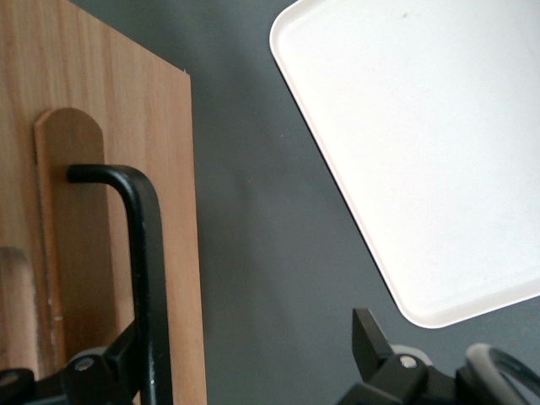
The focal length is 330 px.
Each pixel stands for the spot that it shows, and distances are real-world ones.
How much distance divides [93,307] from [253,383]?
34.8 cm

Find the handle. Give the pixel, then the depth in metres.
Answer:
(143, 253), 0.116 metres

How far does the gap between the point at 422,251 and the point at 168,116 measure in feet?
0.96

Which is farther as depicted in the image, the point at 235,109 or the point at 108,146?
the point at 235,109

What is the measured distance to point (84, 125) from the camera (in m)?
0.14

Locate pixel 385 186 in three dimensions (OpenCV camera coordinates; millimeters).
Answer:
(122, -18, 356)

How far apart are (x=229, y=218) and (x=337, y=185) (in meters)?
0.14

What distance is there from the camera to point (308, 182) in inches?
14.86

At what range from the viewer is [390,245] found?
36.1 centimetres

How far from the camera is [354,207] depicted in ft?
1.20

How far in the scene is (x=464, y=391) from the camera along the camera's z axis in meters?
0.09

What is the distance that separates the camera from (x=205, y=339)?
17.10 inches

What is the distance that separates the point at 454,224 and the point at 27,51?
37.0 centimetres

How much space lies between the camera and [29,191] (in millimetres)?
116

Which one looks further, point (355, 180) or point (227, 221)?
point (227, 221)

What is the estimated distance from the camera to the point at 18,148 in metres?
0.11

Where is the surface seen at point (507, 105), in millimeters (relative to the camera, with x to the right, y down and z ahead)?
(232, -97, 320)

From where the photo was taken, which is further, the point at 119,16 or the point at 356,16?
the point at 119,16
